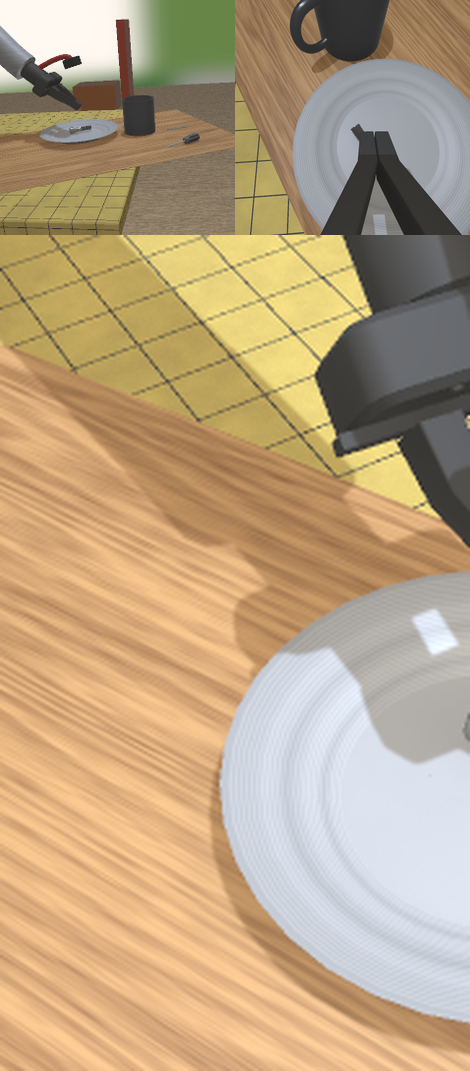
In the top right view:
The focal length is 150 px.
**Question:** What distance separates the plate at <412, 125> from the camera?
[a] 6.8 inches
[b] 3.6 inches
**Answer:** a

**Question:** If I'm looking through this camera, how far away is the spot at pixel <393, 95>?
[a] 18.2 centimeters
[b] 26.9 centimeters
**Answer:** a

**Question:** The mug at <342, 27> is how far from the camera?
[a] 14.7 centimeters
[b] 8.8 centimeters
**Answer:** a

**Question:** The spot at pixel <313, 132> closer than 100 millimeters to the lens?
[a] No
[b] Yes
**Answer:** a

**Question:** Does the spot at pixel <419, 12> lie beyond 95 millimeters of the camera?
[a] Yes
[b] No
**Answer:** a

